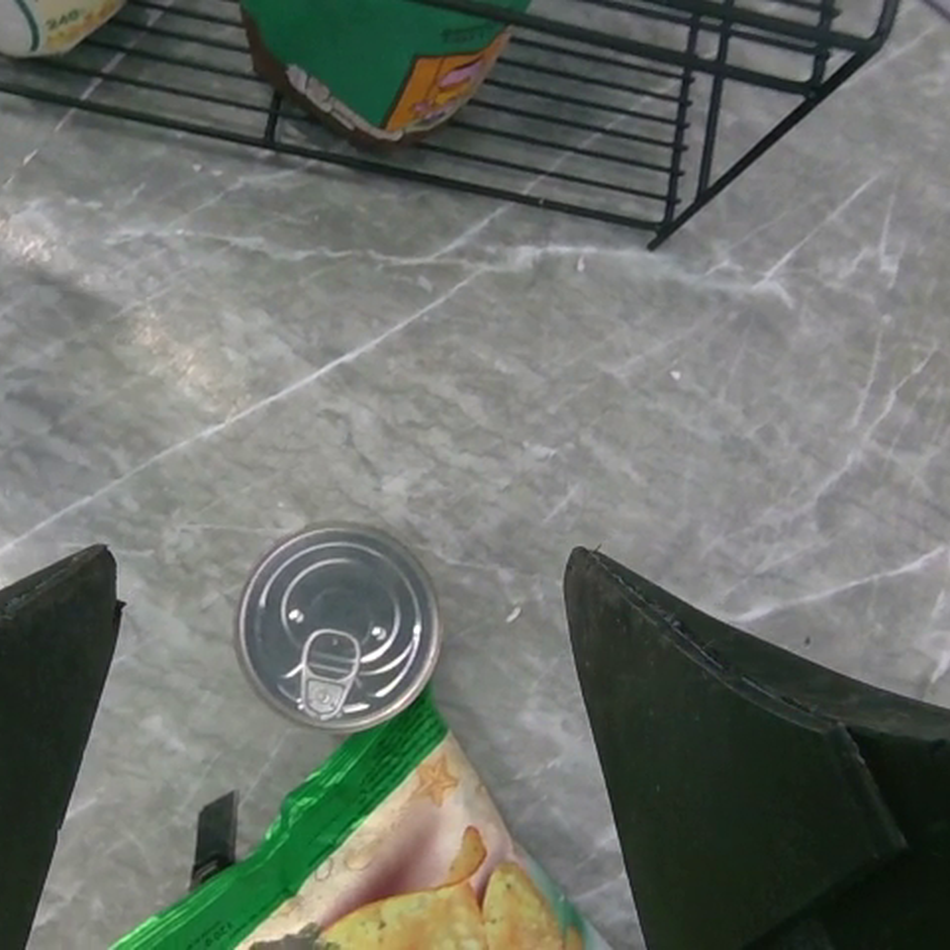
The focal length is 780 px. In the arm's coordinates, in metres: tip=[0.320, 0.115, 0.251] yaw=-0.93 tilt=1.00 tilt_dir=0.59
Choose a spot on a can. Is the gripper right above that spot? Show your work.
Can: pixel (337, 608)
Going straight down, the gripper lands at: (327, 568)
Offset right in the picture ≈ 0.003 m
Offset up in the picture ≈ -0.014 m
Picture right, in the arm's axes = (cos(yaw), sin(yaw)) = (cos(-0.93), sin(-0.93)) = (0.598, -0.802)
Picture up, in the arm's axes = (-sin(yaw), cos(yaw)) = (0.802, 0.598)
Move = offset right × picture right + offset up × picture up = 0.003 × (0.598, -0.802) + (-0.014) × (0.802, 0.598) = (-0.009, -0.011) m
Goal = tip + move = (0.320, 0.115) + (-0.009, -0.011) = (0.311, 0.104) m
Distance to move = √((-0.009)² + (-0.011)²) = 0.014 m
Lined up (within 0.02 m)? 0.014 < 0.02, so yes
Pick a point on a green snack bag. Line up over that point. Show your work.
Green snack bag: pixel (384, 70)
Going straight down, the gripper lands at: (327, 568)
Offset right in the picture ≈ 0.024 m
Offset up in the picture ≈ 0.211 m
Picture right, in the arm's axes = (cos(yaw), sin(yaw)) = (cos(-0.93), sin(-0.93)) = (0.598, -0.802)
Picture up, in the arm's axes = (-sin(yaw), cos(yaw)) = (0.802, 0.598)
Move = offset right × picture right + offset up × picture up = 0.024 × (0.598, -0.802) + 0.211 × (0.802, 0.598) = (0.184, 0.107) m
Goal = tip + move = (0.320, 0.115) + (0.184, 0.107) = (0.504, 0.222) m
Distance to move = √(0.184² + 0.107²) = 0.213 m
Lined up to begin with (within 0.02 m)? 0.213 ≥ 0.02, so no
